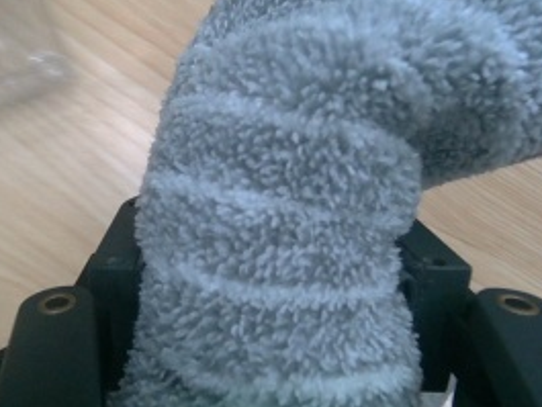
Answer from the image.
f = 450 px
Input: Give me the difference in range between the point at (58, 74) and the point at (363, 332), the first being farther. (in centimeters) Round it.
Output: The point at (58, 74) is farther by 13 centimeters.
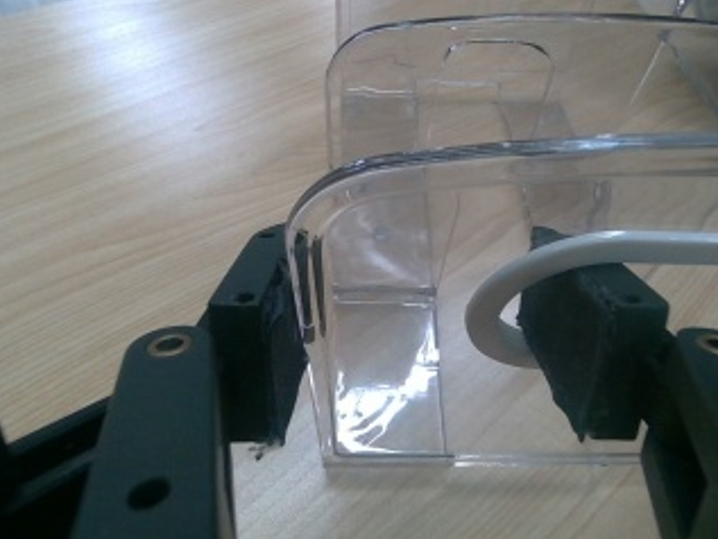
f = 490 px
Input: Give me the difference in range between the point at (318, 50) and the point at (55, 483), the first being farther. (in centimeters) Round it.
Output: The point at (318, 50) is farther by 29 centimeters.
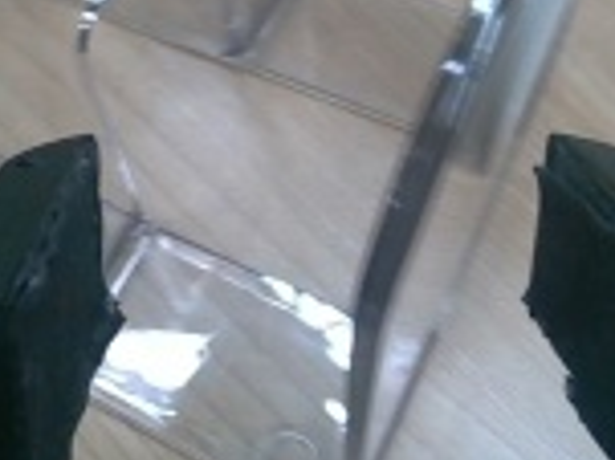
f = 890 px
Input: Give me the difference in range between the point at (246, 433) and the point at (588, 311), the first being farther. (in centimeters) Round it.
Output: The point at (246, 433) is farther by 12 centimeters.
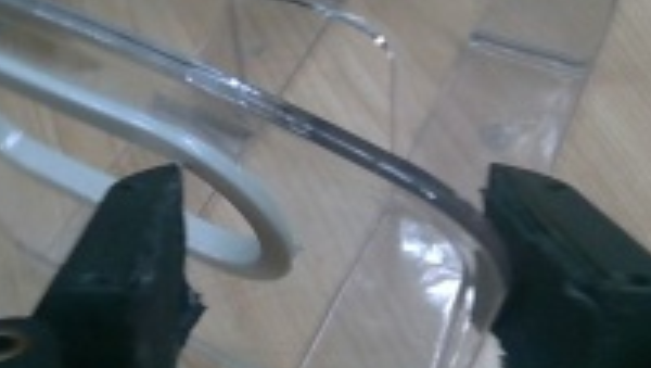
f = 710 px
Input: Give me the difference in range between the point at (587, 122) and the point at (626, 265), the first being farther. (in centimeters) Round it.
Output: The point at (587, 122) is farther by 18 centimeters.
